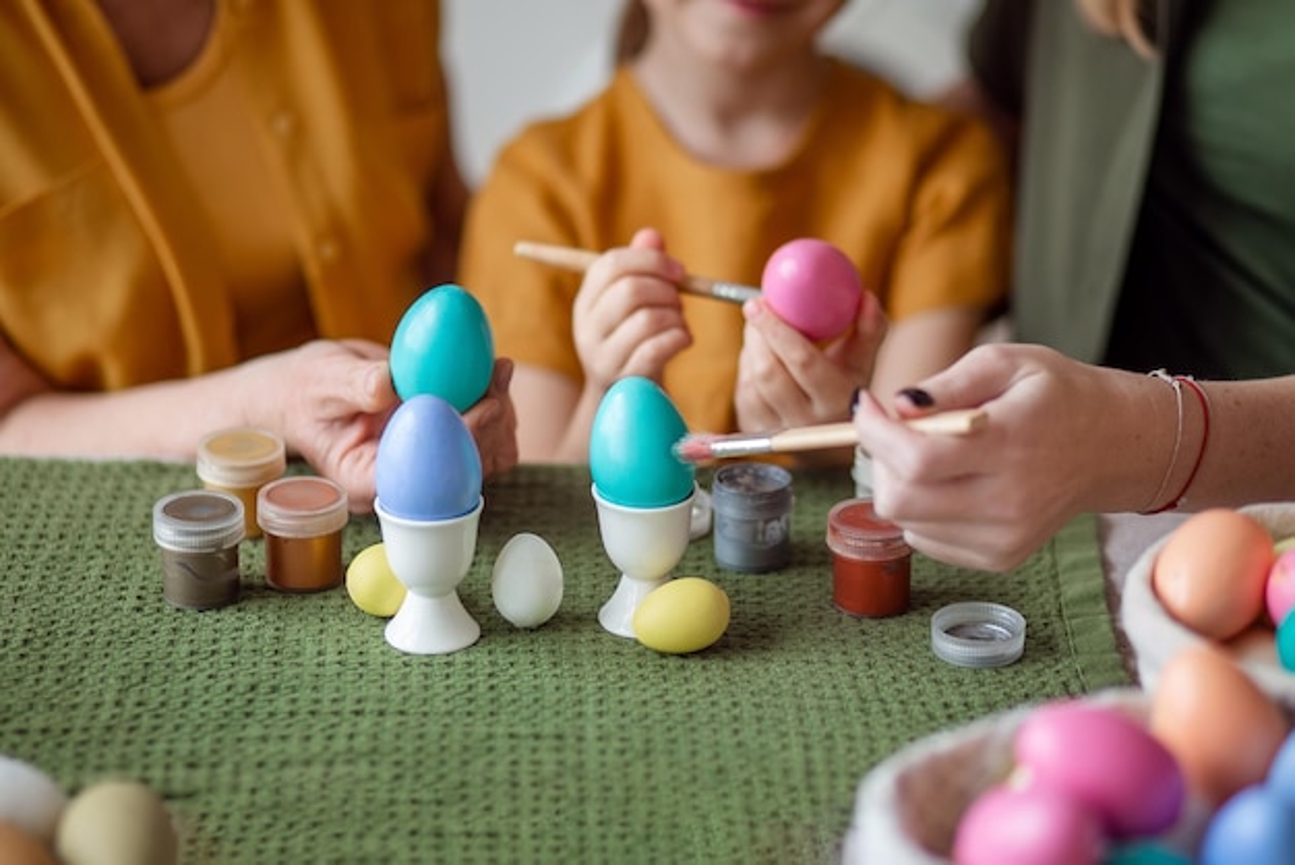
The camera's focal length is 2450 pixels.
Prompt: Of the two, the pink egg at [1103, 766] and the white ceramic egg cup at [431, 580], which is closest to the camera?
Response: the pink egg

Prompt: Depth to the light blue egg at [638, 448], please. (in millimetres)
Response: around 1026 millimetres

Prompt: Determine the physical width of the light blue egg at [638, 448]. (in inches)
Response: around 1.6 inches

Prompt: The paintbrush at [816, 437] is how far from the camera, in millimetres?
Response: around 982 millimetres

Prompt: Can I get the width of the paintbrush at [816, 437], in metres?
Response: around 0.008 metres

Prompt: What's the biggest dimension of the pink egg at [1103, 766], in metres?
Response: around 0.058 metres

